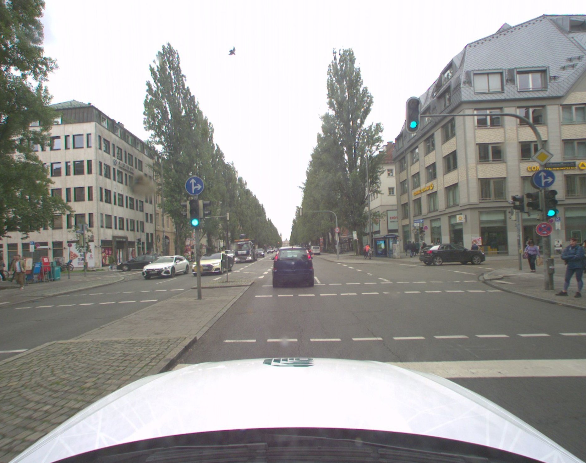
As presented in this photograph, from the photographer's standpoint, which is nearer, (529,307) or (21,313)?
(529,307)

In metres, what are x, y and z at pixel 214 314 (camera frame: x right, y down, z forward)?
(-1.90, 1.97, 7.18)

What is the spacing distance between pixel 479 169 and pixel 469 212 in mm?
4064

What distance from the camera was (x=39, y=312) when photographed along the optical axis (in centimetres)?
868

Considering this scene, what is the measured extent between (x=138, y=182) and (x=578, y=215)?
56.5 meters

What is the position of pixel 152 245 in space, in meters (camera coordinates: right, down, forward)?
(-24.52, 2.40, 52.14)

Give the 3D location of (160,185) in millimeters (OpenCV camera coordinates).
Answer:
(-20452, -6948, 46334)

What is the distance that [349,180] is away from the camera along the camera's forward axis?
4781 centimetres

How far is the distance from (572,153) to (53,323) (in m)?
41.3

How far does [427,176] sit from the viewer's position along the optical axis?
38335 mm

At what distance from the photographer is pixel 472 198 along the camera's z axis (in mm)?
29598

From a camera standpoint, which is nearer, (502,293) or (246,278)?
(502,293)

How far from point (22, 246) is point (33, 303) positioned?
36.4 metres

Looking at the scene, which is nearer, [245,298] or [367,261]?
[245,298]

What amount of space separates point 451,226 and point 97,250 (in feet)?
136

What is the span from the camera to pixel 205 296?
32.5 ft

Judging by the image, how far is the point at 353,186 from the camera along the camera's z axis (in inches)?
1672

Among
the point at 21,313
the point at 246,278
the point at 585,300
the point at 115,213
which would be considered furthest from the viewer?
the point at 115,213

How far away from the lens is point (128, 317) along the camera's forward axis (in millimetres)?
7180

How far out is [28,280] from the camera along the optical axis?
18167 millimetres

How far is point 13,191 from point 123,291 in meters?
9.96

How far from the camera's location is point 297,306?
8158 mm

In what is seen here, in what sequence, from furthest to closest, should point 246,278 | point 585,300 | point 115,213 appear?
1. point 115,213
2. point 246,278
3. point 585,300
